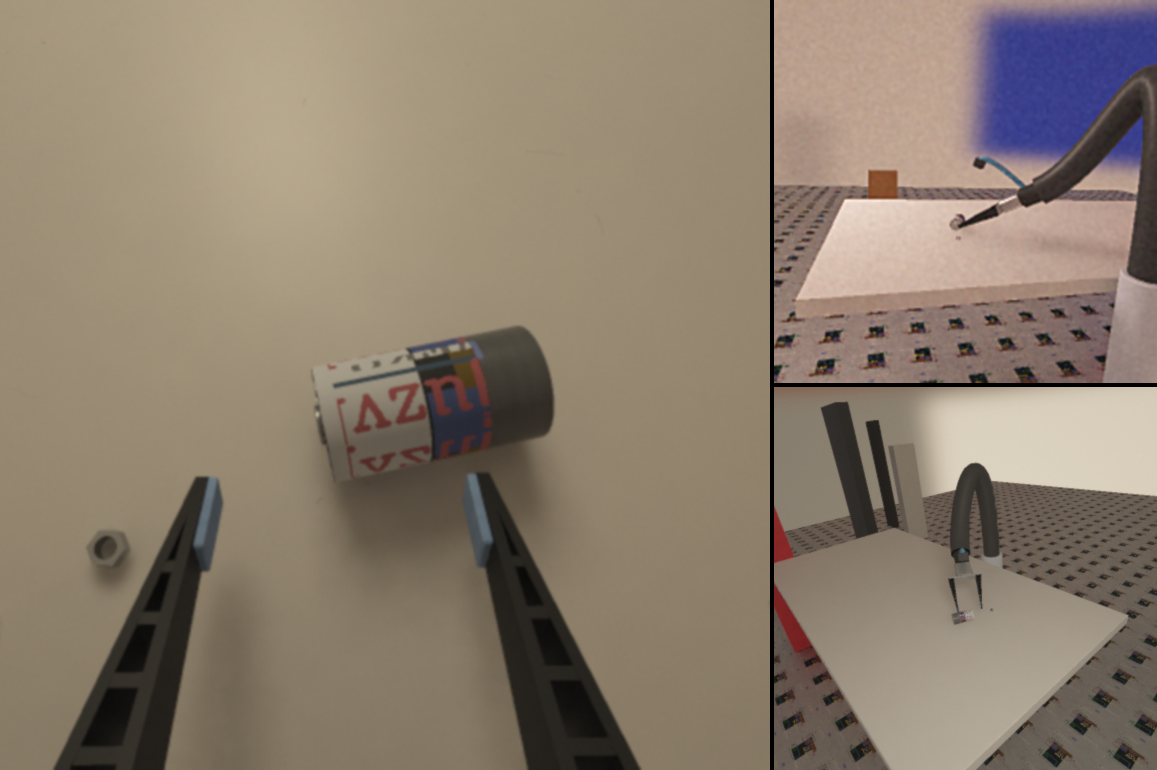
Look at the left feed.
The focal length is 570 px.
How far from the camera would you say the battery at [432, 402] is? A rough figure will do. 146 mm.
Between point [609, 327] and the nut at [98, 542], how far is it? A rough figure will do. 173 mm.
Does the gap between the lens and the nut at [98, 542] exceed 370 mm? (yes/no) No.
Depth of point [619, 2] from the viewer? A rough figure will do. 250 mm.
